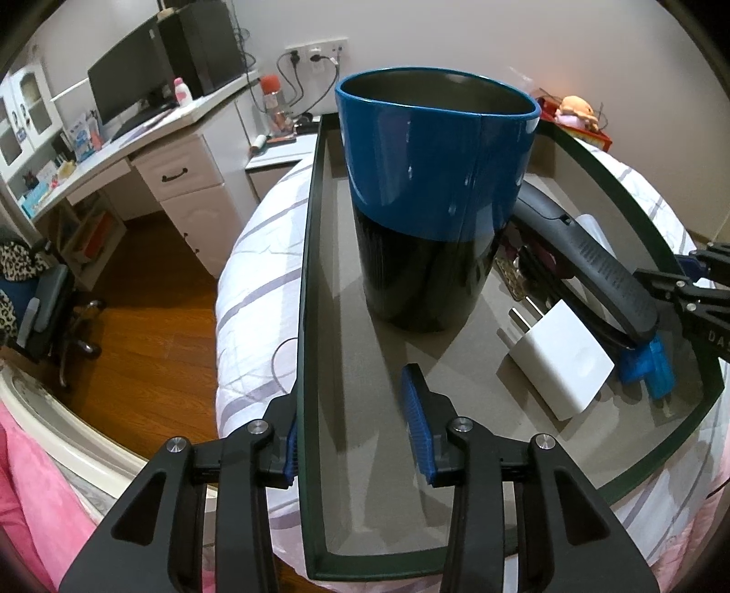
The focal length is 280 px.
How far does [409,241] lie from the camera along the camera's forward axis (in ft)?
0.301

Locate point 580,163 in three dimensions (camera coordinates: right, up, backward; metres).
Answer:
(0.199, 0.122, -0.169)

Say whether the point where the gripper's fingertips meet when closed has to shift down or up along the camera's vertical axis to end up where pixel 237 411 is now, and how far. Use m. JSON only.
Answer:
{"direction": "down", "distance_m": 0.025}

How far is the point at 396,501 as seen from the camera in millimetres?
100

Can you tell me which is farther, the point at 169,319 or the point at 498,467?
the point at 169,319

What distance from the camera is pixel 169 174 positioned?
66.9cm

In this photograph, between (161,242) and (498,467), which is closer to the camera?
(498,467)

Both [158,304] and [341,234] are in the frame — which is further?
[158,304]

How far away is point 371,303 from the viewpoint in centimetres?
14.9

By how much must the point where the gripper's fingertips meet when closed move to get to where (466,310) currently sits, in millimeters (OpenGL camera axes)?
(54, 29, -1)

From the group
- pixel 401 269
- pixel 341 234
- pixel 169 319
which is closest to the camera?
pixel 401 269

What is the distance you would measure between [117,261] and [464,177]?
2.128 m

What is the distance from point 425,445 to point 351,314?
0.092 meters

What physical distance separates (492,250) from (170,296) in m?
1.392

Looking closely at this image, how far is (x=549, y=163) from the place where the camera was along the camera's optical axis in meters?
0.214

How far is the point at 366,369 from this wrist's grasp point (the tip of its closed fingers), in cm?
0.7

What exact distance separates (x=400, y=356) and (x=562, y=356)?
0.267ft

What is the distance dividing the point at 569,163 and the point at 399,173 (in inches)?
9.38

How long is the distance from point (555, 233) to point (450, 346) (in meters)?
0.089

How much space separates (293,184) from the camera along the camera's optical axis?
0.237 m

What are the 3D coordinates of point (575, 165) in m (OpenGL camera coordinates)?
(0.199, 0.122, -0.177)

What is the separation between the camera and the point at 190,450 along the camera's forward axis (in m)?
0.062

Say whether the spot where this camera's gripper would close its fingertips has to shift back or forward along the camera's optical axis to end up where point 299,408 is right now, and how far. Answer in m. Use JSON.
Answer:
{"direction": "back", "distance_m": 0.047}

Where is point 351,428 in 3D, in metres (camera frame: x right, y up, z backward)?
(-0.003, -0.060, -0.121)

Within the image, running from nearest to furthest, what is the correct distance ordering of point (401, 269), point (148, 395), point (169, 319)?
1. point (401, 269)
2. point (148, 395)
3. point (169, 319)

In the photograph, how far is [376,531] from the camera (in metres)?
0.092

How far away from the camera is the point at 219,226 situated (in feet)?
2.888
